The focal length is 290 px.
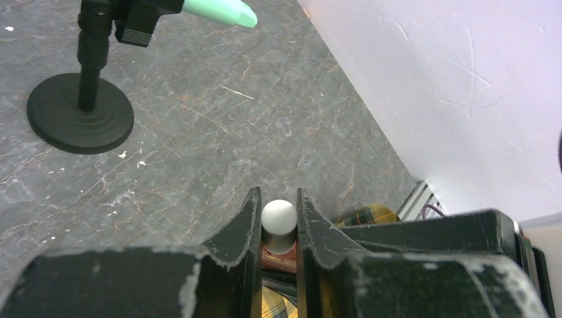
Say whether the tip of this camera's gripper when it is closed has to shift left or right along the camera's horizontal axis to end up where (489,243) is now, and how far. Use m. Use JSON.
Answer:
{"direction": "right", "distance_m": 0.088}

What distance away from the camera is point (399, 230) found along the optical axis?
14.8cm

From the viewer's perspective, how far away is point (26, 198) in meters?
0.298

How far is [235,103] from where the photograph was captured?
20.28 inches

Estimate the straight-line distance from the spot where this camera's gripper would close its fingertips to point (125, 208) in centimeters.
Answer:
28.1

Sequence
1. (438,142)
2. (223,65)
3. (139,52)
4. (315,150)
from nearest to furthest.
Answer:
(139,52) < (223,65) < (315,150) < (438,142)

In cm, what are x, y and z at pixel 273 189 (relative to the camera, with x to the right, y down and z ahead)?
(-2.1, 5.0, 48.9)

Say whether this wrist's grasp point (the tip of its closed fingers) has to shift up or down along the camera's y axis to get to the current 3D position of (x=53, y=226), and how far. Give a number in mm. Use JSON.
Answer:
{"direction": "down", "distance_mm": 52}

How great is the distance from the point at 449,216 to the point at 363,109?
0.657m

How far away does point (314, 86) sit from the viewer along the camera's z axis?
676mm

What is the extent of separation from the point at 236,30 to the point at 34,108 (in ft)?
1.273

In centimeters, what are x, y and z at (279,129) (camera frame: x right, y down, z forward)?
(-1.2, -5.8, 55.2)

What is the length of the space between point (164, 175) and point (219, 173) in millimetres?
81

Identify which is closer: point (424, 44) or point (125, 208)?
point (125, 208)

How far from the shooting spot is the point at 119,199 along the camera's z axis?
0.348m

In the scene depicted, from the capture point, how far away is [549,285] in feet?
0.384

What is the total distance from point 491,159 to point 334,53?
0.488m

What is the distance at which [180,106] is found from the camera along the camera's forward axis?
447mm

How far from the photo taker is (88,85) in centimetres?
30.7

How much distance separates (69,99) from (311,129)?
1.349ft

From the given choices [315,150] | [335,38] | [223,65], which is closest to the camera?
[223,65]

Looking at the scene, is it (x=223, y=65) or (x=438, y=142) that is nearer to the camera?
(x=223, y=65)

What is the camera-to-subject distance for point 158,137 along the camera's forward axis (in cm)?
40.6

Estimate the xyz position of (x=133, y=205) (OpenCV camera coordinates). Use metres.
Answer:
(-0.189, 0.056, 0.354)

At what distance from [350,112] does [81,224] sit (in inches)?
23.41

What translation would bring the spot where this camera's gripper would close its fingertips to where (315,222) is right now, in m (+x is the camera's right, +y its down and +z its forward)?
(0.012, 0.003, -0.052)

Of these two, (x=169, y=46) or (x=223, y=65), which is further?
(x=223, y=65)
